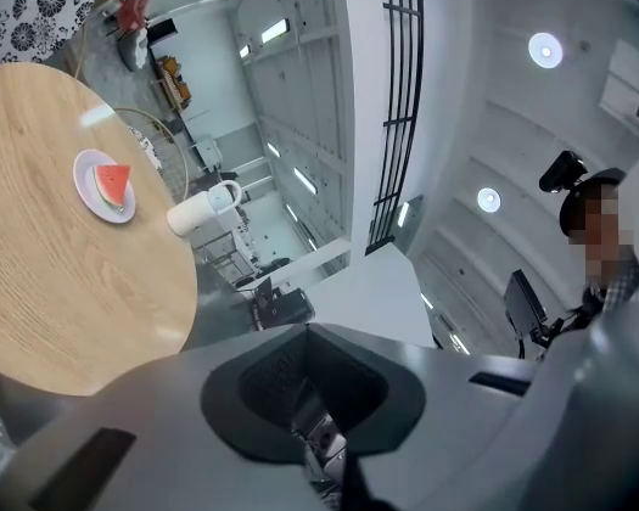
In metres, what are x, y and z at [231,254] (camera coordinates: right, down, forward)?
(-1.217, 0.010, 2.408)

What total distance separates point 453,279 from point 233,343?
218.85 inches

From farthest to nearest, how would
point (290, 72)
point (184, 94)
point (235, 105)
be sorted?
1. point (235, 105)
2. point (184, 94)
3. point (290, 72)

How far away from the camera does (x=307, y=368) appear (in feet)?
0.344

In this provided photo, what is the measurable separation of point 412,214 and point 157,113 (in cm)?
595.8

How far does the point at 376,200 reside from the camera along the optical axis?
9.646 feet

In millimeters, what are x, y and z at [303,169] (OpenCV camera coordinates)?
(-353, -1959, 3894)

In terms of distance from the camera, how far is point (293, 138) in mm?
3300

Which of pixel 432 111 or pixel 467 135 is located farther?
pixel 467 135

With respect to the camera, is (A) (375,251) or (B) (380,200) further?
(A) (375,251)

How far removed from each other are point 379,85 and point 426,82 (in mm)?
971

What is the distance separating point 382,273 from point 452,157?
2.534 metres

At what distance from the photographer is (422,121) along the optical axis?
6.848 feet

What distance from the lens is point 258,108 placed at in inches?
161.66

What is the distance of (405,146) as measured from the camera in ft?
7.697

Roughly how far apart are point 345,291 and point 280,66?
4.483 meters

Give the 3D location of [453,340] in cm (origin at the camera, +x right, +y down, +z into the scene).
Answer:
(377.6, 248.0, 446.2)

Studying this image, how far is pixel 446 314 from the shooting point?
186.08 inches

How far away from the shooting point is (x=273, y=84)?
2.900 meters

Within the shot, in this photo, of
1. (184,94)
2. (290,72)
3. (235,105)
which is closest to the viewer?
(290,72)

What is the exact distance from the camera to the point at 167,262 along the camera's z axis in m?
0.325

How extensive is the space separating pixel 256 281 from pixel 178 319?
2773mm

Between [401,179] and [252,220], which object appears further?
[252,220]
